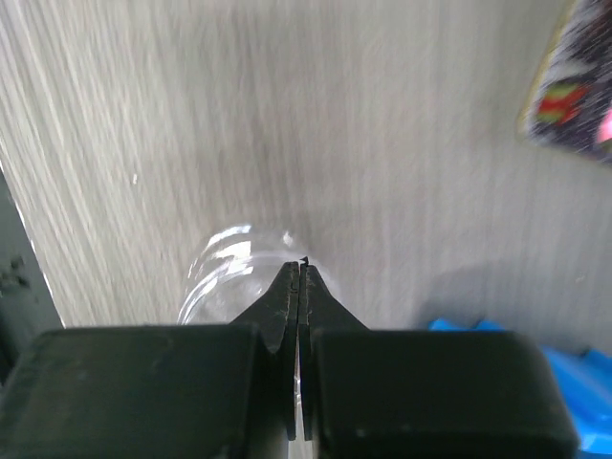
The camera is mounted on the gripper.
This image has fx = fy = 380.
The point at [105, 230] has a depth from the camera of 20.1 centimeters.
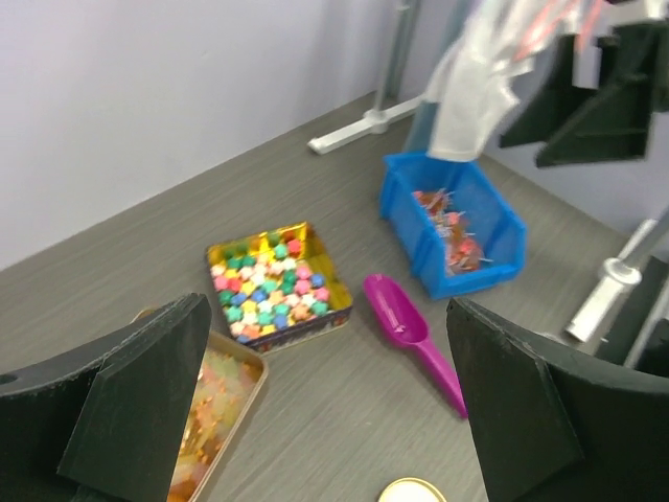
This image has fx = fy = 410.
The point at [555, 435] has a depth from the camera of 7.7 centimeters.
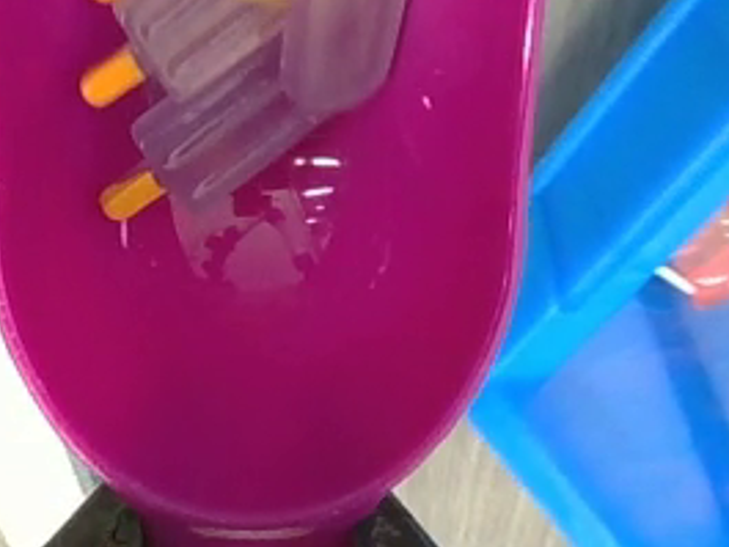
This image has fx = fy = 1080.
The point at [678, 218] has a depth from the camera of 21.4 centimeters.
